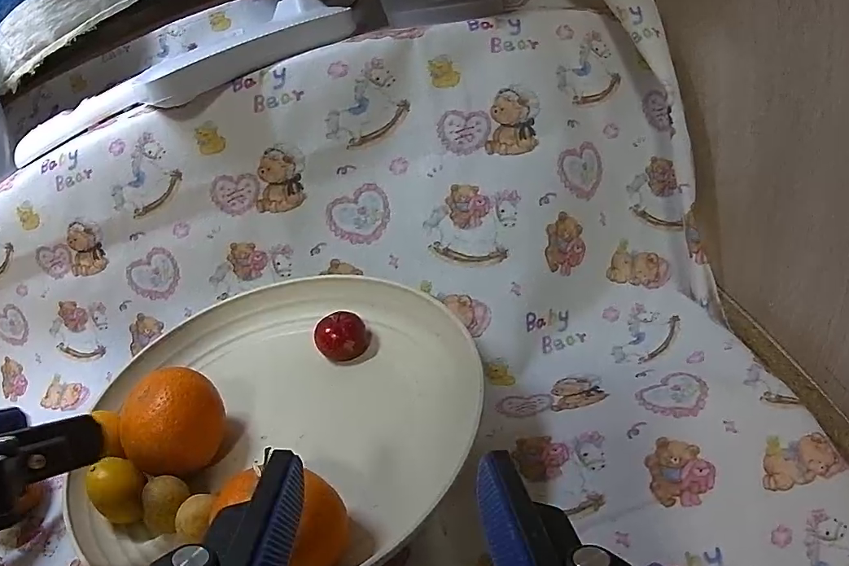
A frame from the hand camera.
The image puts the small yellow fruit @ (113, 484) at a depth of 175 millimetres.
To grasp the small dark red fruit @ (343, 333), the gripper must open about 27 millimetres.
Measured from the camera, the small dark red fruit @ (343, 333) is 239 millimetres away.
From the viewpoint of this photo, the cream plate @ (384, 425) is 208 millimetres away.
